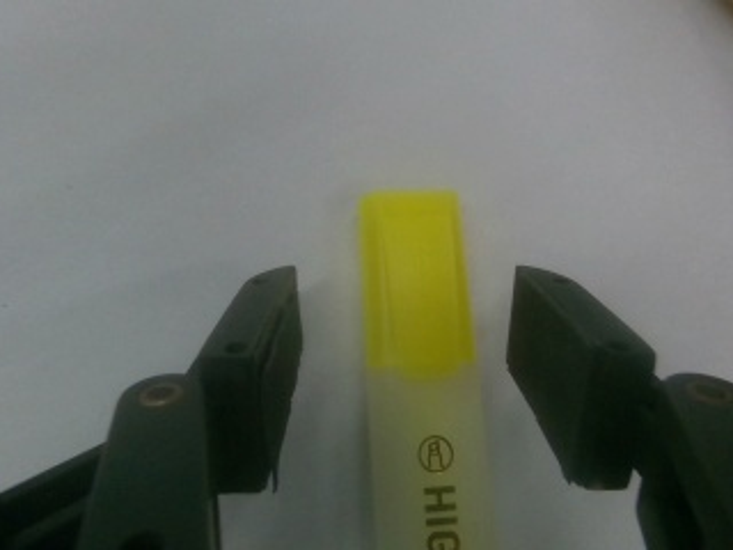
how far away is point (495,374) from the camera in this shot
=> Depth: 12.1 cm.
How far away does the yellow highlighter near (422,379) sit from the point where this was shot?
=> Its depth is about 10.5 cm.
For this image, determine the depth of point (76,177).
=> Somewhere near 11.9 cm.
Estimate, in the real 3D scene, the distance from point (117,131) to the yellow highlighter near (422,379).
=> The distance is about 9.5 cm.
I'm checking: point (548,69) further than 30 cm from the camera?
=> No
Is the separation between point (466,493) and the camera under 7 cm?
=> No
